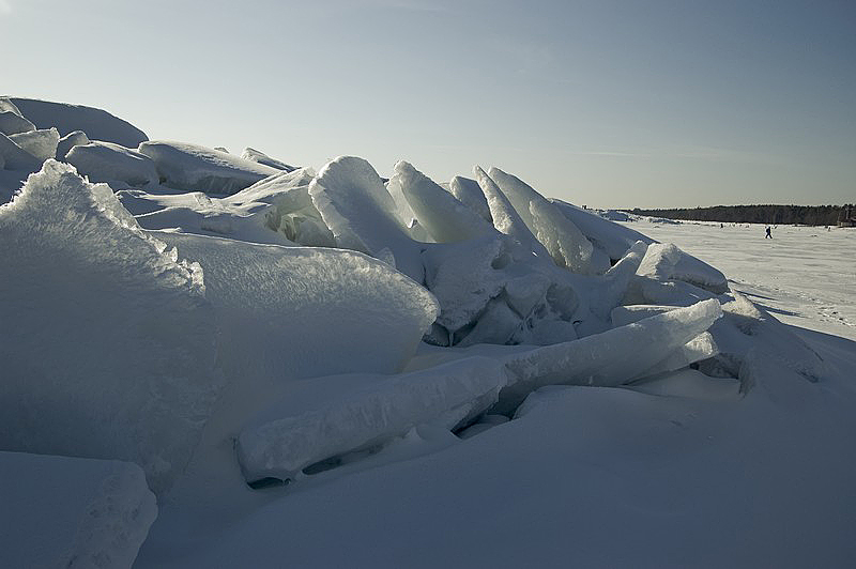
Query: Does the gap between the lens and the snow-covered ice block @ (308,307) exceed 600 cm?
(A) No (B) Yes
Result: A
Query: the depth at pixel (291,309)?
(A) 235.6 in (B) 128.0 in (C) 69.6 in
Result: B
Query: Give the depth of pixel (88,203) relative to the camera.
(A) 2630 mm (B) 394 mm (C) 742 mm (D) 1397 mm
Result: A
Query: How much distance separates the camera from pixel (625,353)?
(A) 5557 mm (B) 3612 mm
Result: B
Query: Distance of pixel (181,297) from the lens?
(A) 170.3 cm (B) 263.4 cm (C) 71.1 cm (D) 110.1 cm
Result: B
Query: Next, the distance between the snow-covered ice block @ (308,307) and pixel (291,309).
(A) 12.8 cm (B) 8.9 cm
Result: B
